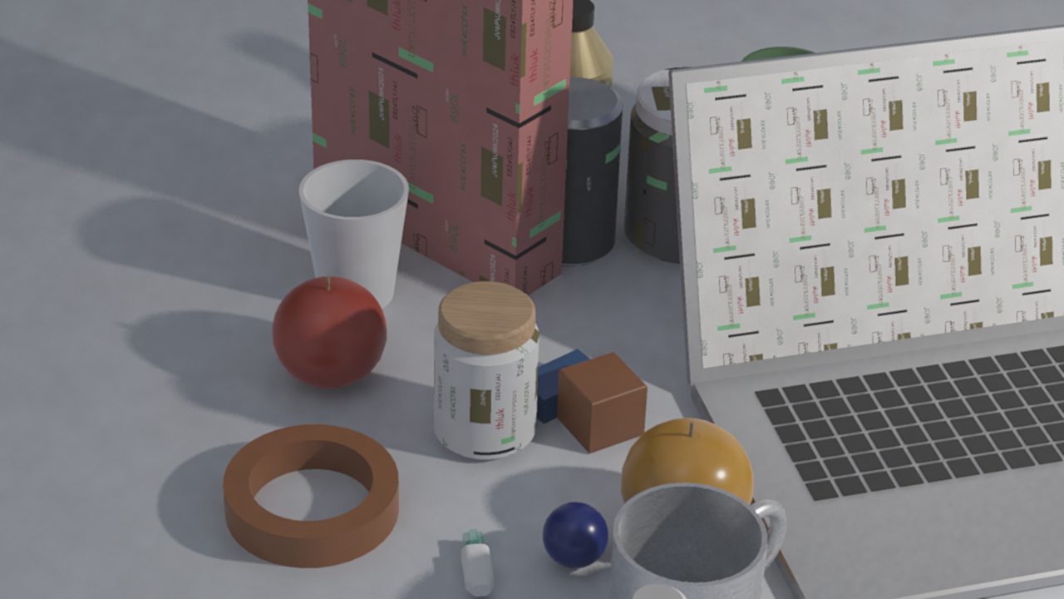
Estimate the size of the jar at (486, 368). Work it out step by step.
Actual span ≈ 11.3 cm
Opposite edges: (486, 281), (486, 459)
Apparent span = 459 − 281 = 178 px
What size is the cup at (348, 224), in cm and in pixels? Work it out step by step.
Actual span ≈ 8.6 cm
Opposite edges: (341, 277), (358, 160)
Apparent span = √((358 − 341)² + (277 − 160)²) = 118 px
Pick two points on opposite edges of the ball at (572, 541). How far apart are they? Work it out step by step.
Actual span ≈ 3.8 cm
Opposite edges: (561, 564), (590, 506)
Apparent span = √((590 − 561)² + (564 − 506)²) = 65 px
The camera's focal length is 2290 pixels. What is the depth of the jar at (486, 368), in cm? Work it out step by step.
Depth = focal length × actual span ÷ apparent span = 2290 × 11.3 ÷ 178 = 145.4 cm
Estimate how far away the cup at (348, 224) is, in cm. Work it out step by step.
Depth = focal length × actual span ÷ apparent span = 2290 × 8.6 ÷ 118 = 166.9 cm
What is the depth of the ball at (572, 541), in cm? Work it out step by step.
Depth = focal length × actual span ÷ apparent span = 2290 × 3.8 ÷ 65 = 133.9 cm
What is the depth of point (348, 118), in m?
1.629
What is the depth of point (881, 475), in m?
1.438
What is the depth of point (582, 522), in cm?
135.8
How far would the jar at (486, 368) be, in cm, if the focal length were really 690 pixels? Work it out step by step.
Depth = focal length × actual span ÷ apparent span = 690 × 11.3 ÷ 178 = 43.8 cm
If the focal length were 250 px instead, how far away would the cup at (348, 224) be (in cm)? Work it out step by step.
Depth = focal length × actual span ÷ apparent span = 250 × 8.6 ÷ 118 = 18.2 cm
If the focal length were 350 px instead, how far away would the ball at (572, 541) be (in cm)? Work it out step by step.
Depth = focal length × actual span ÷ apparent span = 350 × 3.8 ÷ 65 = 20.5 cm
